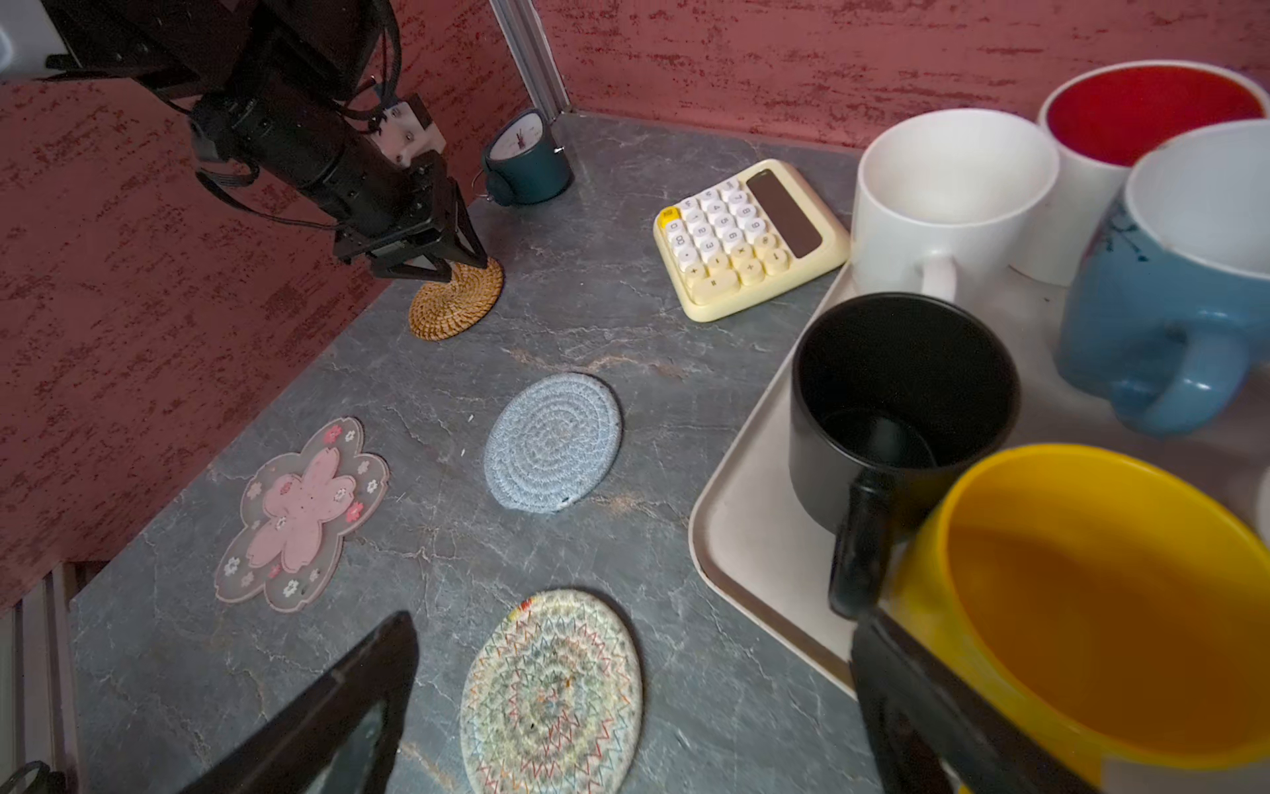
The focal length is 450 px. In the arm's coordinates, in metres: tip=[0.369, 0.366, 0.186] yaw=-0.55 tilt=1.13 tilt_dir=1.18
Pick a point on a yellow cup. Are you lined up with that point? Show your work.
Yellow cup: at (1100, 604)
Going straight down, the gripper lands at: (728, 694)
Offset right in the image: about 0.148 m
Offset up in the image: about 0.019 m
Image right, in the arm's axes = (cos(yaw), sin(yaw)) = (cos(-0.55), sin(-0.55)) = (0.853, -0.523)
Image up, in the arm's axes = (-sin(yaw), cos(yaw)) = (0.523, 0.853)
Move = offset right * image right + offset up * image up = 0.148 * (0.853, -0.523) + 0.019 * (0.523, 0.853) = (0.136, -0.061) m
Target = tip + move = (0.369, 0.366) + (0.136, -0.061) = (0.505, 0.305) m
Distance to move = sqrt(0.136^2 + (-0.061)^2) = 0.149 m
Lined up (within 0.02 m)? 0.149 >= 0.02, so no
